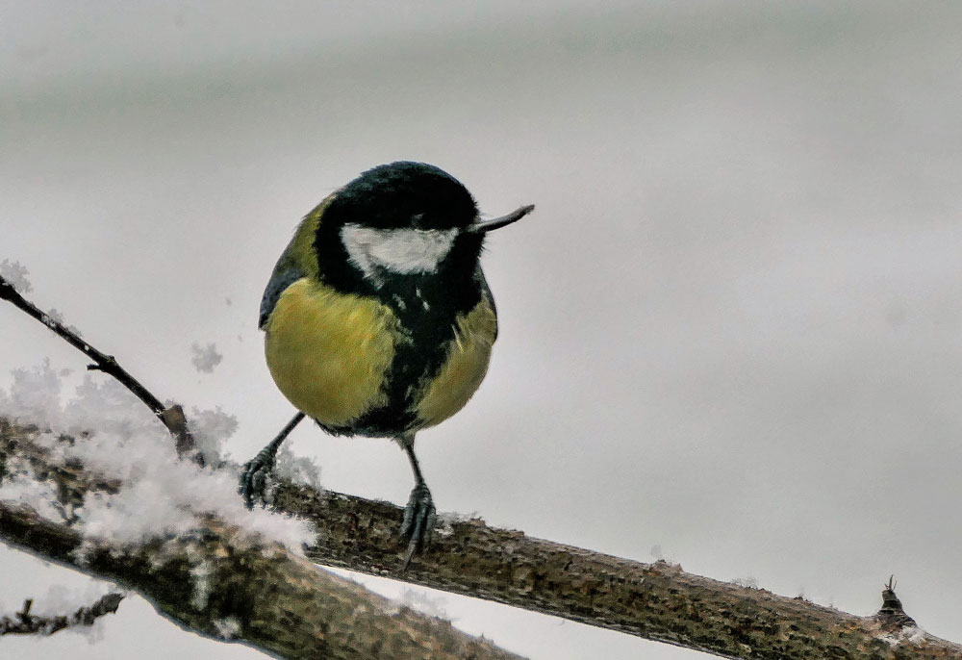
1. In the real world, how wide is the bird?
Roughly 2.2 inches.
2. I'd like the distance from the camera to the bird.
I'd estimate 13.1 inches.
